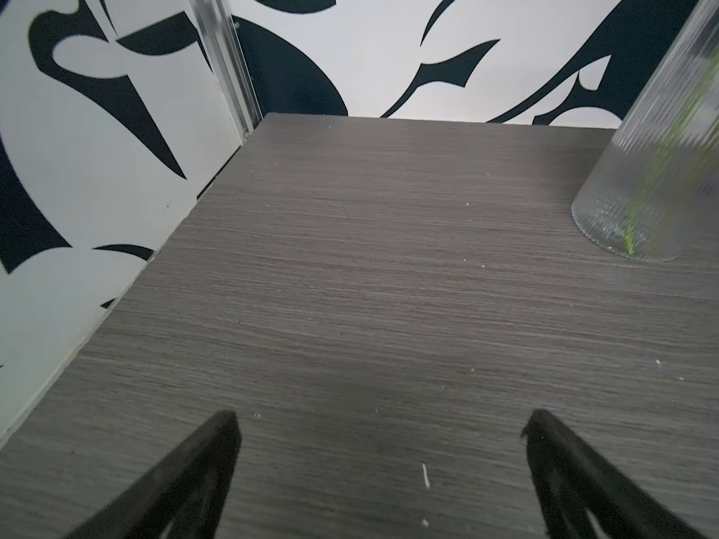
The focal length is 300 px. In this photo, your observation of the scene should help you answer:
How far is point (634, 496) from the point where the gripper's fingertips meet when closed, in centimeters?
6.2

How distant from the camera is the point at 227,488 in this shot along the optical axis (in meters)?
0.10

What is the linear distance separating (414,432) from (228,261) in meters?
0.20

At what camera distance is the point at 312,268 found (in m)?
0.26

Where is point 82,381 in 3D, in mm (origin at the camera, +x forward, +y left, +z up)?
(217, 184, -70)

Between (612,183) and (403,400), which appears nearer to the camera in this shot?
(403,400)

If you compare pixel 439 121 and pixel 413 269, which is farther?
pixel 439 121

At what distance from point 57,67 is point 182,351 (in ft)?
0.80

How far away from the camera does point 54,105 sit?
0.26 m

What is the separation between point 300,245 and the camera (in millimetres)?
277

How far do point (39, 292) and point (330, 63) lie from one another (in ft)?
1.27

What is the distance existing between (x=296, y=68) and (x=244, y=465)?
443 mm

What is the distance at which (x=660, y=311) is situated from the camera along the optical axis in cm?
20.1

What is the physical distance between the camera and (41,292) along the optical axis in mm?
267

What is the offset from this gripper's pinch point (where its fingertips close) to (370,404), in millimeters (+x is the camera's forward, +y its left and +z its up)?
(91, -2, -29)

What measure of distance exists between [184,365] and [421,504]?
0.17 metres

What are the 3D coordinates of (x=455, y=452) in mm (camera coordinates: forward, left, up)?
(166, -54, -94)

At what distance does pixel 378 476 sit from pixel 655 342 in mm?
195

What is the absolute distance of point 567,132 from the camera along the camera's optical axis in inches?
13.81

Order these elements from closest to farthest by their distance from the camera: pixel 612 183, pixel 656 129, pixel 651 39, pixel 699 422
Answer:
pixel 699 422 < pixel 656 129 < pixel 612 183 < pixel 651 39

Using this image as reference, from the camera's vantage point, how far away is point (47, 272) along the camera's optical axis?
0.27m

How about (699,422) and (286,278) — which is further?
(286,278)

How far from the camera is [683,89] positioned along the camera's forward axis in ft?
0.55

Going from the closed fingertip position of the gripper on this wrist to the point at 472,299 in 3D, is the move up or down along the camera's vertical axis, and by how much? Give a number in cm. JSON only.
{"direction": "up", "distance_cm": 2.6}

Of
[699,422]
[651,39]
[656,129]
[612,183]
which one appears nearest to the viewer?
[699,422]

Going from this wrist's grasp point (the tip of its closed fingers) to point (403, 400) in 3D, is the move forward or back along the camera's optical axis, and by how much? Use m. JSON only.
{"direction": "forward", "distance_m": 0.090}

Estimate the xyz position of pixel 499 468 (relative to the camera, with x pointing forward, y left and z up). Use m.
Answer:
(0.160, -0.075, -0.099)
